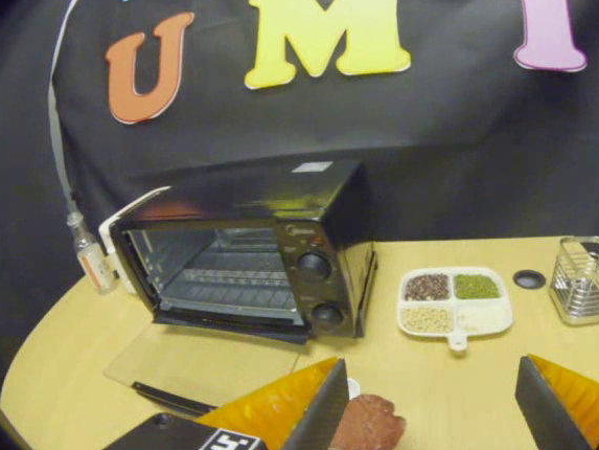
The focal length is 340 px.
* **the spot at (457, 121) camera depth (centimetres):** 58.2
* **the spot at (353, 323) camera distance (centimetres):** 38.6
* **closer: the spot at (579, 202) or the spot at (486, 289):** spot at (486, 289)
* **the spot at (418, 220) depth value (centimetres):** 69.0
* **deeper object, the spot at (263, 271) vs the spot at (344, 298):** spot at (263, 271)
